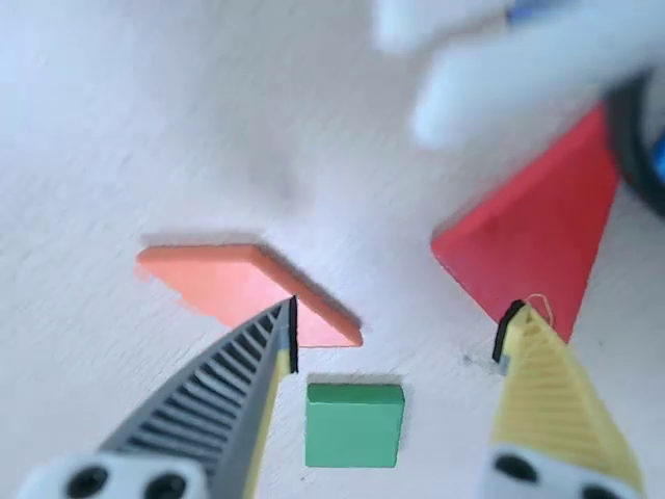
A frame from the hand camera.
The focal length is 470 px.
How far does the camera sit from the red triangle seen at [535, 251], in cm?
I'd say 14.0 cm.

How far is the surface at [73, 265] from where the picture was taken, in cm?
Close to 14.0 cm.

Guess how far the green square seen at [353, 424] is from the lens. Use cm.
The green square seen at [353, 424] sits about 16.4 cm away.

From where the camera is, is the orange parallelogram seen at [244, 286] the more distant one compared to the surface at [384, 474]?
nope

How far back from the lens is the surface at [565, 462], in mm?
Looks like 76 mm.

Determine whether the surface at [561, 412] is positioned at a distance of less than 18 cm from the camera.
yep

